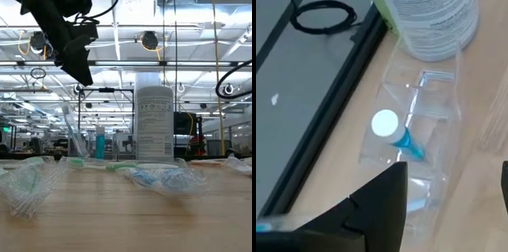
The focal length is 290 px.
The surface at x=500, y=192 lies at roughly 26.8 cm from the camera.
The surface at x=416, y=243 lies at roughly 28.3 cm from the camera.
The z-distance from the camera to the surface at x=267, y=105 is 153.2 cm.
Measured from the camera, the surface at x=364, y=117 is 34.4 cm away.
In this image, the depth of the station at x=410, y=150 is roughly 26.8 cm.
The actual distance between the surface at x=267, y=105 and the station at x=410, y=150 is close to 140.0 cm.
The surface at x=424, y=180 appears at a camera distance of 29.8 cm.
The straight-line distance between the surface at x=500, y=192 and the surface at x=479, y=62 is 14.5 cm.
